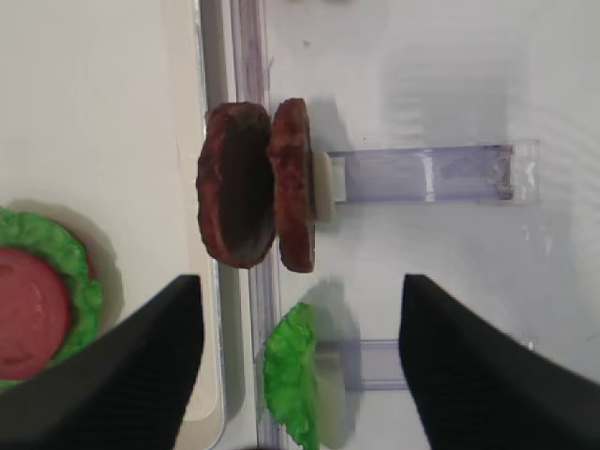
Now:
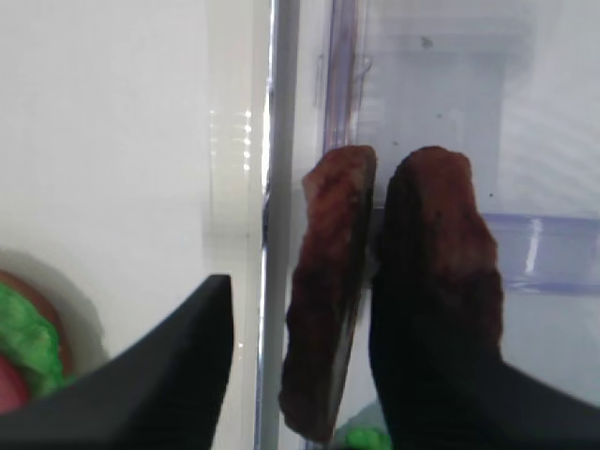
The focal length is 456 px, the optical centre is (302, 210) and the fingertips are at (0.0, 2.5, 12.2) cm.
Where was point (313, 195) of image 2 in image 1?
[208, 119]
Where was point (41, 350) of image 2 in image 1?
[74, 261]
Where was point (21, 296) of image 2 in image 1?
[60, 227]
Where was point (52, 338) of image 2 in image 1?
[80, 252]
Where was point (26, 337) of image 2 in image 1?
[64, 254]
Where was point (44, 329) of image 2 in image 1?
[75, 247]
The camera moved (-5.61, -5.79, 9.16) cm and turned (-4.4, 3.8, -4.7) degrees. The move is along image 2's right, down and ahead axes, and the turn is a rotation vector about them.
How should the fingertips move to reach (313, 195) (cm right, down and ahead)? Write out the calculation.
Same point in image 1: (208, 119)
Lens distortion: small
Without the rotation = (208, 119) rotated by (4.4, -3.8, 4.7) degrees = (183, 71)
Shift in x = 183 − 313 = -130 px
Pixels from centre = 183 − 302 = -119 px
Depth = (focal length × move right − pixels from centre × move ahead) ÷ shift = (456 × (-5.61) − (-119) × 9.16) ÷ (-130) = (-2558.16 − (-1090.04)) ÷ (-130) = -1468.12 ÷ (-130) = 11.3 cm
Right of the camera = (x − centre x) × depth ÷ focal length = (313 − 302) × 11.3 ÷ 456 = 0.3 cm
Down from the camera = (y − centre y) × depth ÷ focal length = (195 − 210) × 11.3 ÷ 456 = -0.4 cm
From the fingertips = (right, down, depth) − fingertips = (0.3, -0.4, 11.3) − (0.0, 2.5, 12.2) = (0.3, -2.9, -0.9) cm
If I closed now, would that point be between the fingertips? no
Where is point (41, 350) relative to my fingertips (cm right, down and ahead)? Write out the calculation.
Same point in image 1: (74, 261)
Lens distortion: small
Without the rotation = (74, 261) rotated by (4.4, -3.8, 4.7) degrees = (34, 206)
Shift in y = 206 − 350 = -144 px
Pixels from centre = 206 − 210 = -4 px
Depth = (focal length × move down − pixels from centre × move ahead) ÷ shift = (456 × (-5.79) − (-4) × 9.16) ÷ (-144) = (-2640.24 − (-36.64)) ÷ (-144) = -2603.6 ÷ (-144) = 18.1 cm
Right of the camera ≈ -10.2 cm
Down from the camera ≈ 5.5 cm
From the fingertips = (right, down, depth) − fingertips = (-10.2, 5.5, 18.1) − (0.0, 2.5, 12.2) = (-10.2, 3.0, 5.9) cm
If I closed now, would that point be between the fingertips? no
